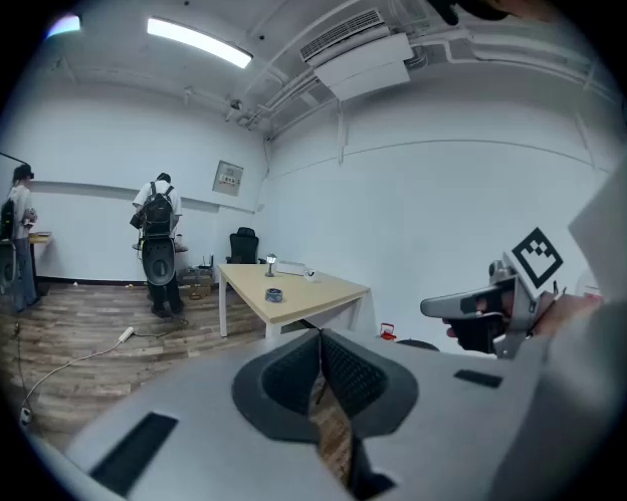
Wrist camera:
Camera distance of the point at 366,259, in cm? 137.1 cm.
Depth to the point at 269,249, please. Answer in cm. Roughly 248.4 cm from the viewpoint.
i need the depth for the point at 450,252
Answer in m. Its depth is about 0.904 m.
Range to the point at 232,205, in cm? Approximately 246.0 cm.
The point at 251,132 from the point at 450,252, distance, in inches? Looks like 138.9 in.
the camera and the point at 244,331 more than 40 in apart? yes
